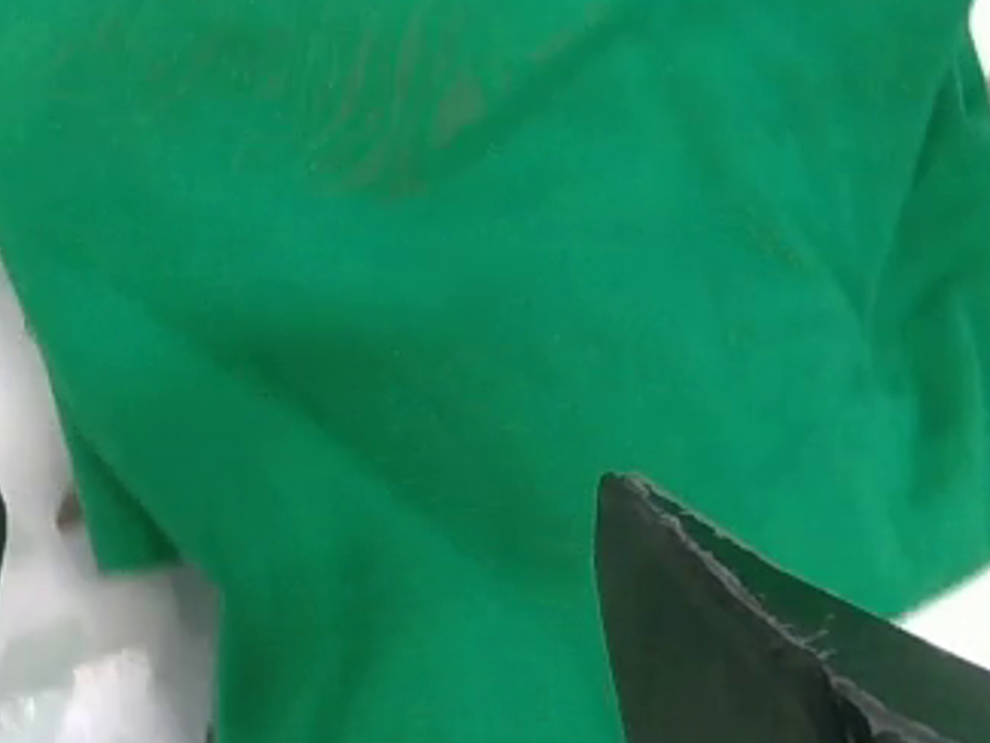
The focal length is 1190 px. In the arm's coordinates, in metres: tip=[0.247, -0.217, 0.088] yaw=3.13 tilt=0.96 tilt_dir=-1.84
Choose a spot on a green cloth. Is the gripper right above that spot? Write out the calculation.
Green cloth: pixel (473, 141)
Going straight down, the gripper lands at: (198, 472)
Error right in the picture ~ 0.049 m
Error up in the picture ~ 0.060 m
Picture right, in the arm's axes = (cos(yaw), sin(yaw)) = (cos(3.13), sin(3.13)) = (-1.000, 0.012)
Picture up, in the arm's axes = (-sin(yaw), cos(yaw)) = (-0.012, -1.000)
Move = error right * picture right + error up * picture up = 0.049 * (-1.000, 0.012) + 0.060 * (-0.012, -1.000) = (-0.050, -0.059) m
Target = tip + move = (0.247, -0.217) + (-0.050, -0.059) = (0.197, -0.276) m
Distance to move = sqrt((-0.050)**2 + (-0.059)**2) = 0.077 m
Lined up (within 0.02 m)? 0.077 >= 0.02, so no
